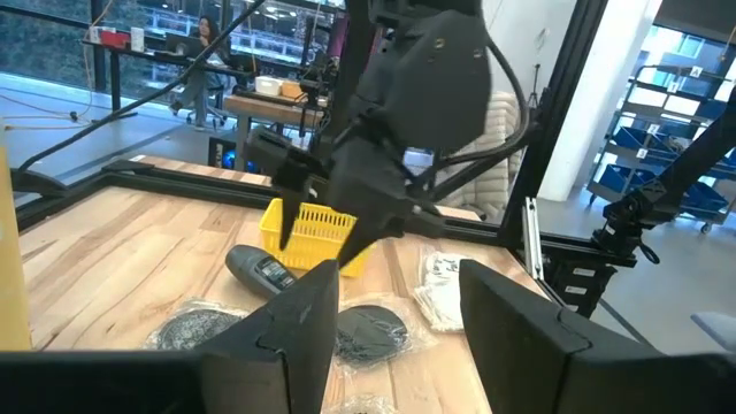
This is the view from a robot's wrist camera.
point [651, 285] depth:
2.8 m.
direct distance point [71, 122]–point [70, 41]:
1.0 m.
point [66, 156] to point [650, 153] dist:
5.3 m.
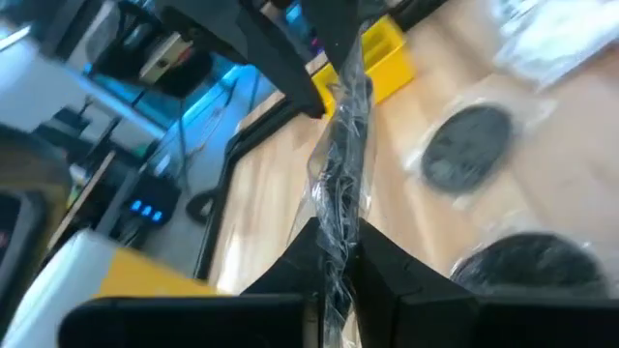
point [550, 198] depth:
0.2 m.
direct distance point [153, 267]–point [422, 53]:
0.4 m.
point [25, 107] to point [111, 135] dist:
0.8 m.
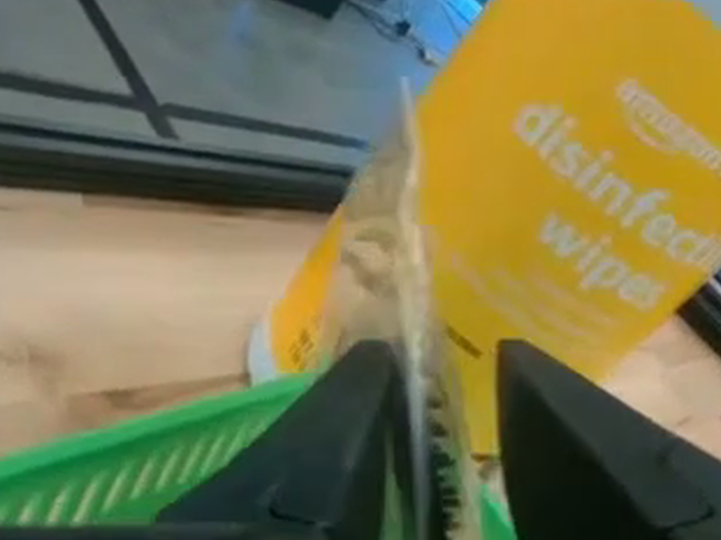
point [351, 147] depth:
2.7 m.
direct distance point [114, 42]–point [508, 114]:
2.3 m.
point [351, 147] to point [532, 49] dist:
2.6 m.
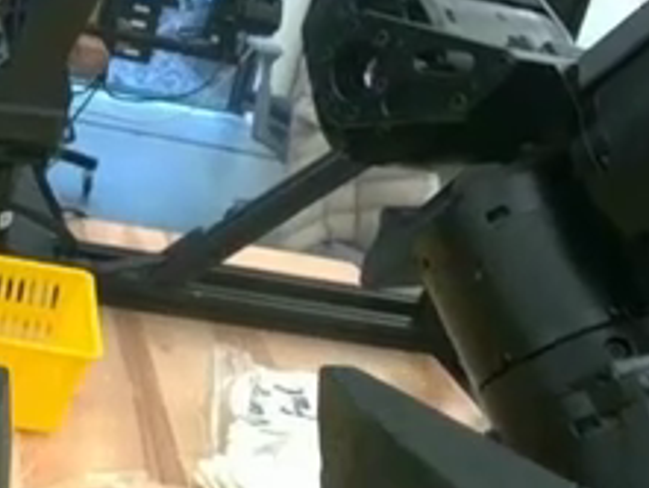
point [444, 298] depth:
0.3 m.
direct distance point [186, 39]–point [533, 354]:
2.2 m.
point [10, 39] to point [444, 298] dist:
0.4 m.
